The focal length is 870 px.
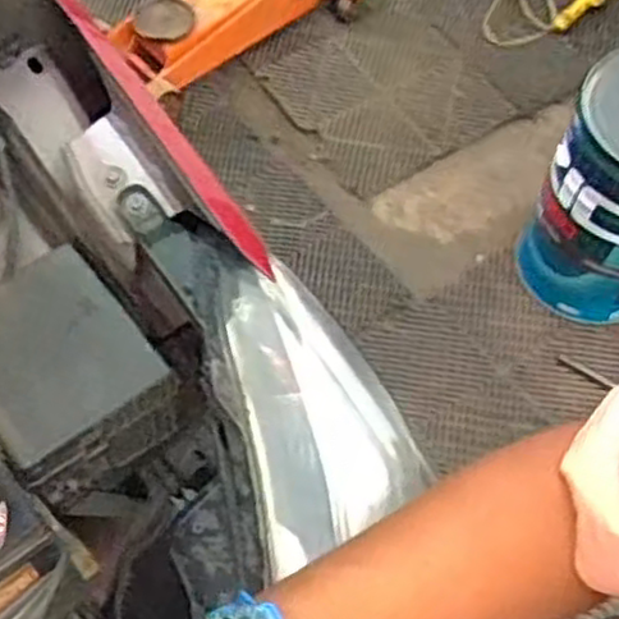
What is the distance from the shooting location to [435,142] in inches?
75.31

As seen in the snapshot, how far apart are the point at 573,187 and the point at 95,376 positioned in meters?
1.035

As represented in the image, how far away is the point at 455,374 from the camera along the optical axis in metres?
1.629

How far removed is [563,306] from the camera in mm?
1667

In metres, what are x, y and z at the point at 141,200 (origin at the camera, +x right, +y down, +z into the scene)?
(-0.136, -0.086, 0.707)

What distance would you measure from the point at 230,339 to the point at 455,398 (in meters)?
0.992

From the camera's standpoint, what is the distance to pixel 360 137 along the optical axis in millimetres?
1913

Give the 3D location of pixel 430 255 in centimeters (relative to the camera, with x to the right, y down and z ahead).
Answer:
(22.5, -9.6, 175.5)

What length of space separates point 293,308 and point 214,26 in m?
1.392

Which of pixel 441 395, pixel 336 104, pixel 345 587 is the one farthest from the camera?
pixel 336 104

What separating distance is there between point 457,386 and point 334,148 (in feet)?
1.928

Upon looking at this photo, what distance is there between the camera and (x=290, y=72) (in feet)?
6.487

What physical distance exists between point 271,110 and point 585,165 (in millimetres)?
730

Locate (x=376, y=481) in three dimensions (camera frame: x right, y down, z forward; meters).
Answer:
(0.050, 0.129, 0.648)

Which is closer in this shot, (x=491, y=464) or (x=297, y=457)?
(x=491, y=464)

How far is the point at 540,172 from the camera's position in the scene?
185.8 centimetres

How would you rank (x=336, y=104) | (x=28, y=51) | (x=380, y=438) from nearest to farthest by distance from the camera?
(x=380, y=438) → (x=28, y=51) → (x=336, y=104)

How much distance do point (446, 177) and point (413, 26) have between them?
39.6cm

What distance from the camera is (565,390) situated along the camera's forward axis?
1615mm

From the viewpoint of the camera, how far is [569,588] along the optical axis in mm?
401

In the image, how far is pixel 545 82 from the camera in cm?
201.9

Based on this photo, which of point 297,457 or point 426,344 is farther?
point 426,344

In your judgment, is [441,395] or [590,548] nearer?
[590,548]
